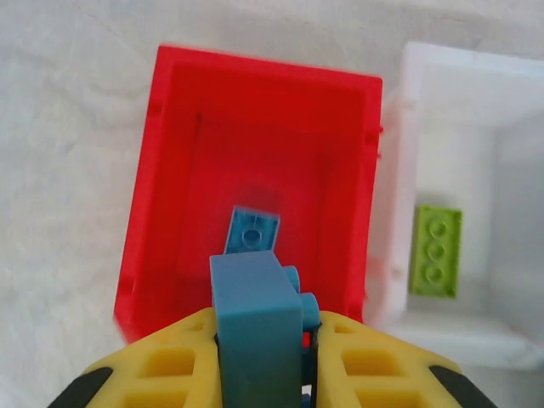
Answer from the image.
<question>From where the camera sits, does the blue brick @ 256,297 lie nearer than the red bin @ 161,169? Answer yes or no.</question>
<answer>Yes</answer>
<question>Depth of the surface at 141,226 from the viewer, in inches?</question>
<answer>Somewhere near 6.4 inches.</answer>
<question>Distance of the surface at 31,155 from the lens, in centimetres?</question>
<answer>It's 23.8 centimetres away.</answer>
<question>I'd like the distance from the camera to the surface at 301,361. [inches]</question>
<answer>2.5 inches or so.</answer>
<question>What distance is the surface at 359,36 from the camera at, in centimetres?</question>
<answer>25.8 centimetres, roughly.</answer>
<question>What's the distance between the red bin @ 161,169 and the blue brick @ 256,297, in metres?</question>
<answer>About 0.123 metres.</answer>
